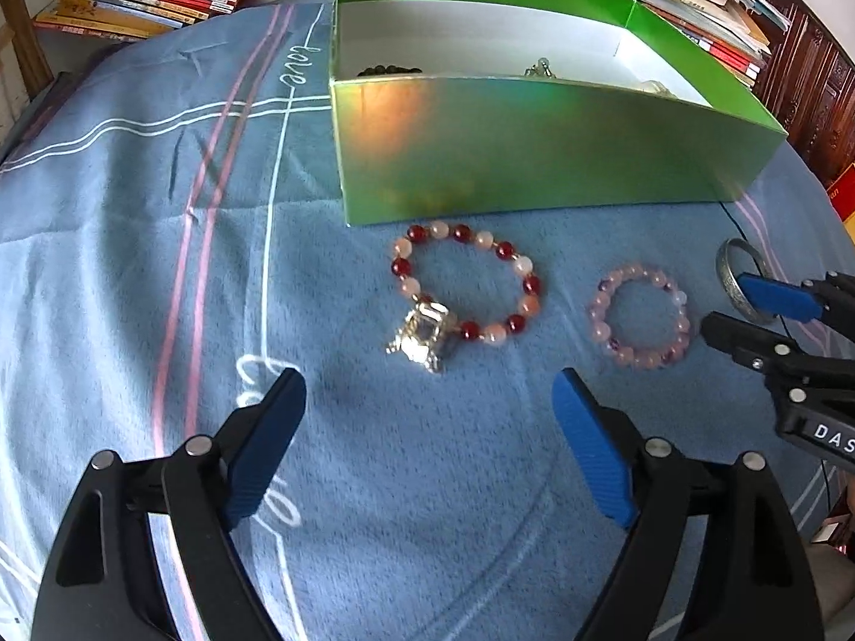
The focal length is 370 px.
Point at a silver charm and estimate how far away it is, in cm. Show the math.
Pixel: (428, 323)
Opposite edges: (412, 361), (437, 303)
Span in the image = sqrt((437 - 412)^2 + (361 - 303)^2) = 63 px
Physical span ≈ 2.3 cm
Depth = focal length * physical span / span in the image = 370 * 2.3 / 63 = 13.5 cm
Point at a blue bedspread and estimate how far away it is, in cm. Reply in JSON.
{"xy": [161, 253], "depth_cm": 14.7}
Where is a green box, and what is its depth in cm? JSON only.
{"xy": [469, 136], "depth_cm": 12.5}
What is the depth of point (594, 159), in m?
0.15
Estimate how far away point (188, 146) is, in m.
0.19
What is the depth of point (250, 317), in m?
0.14
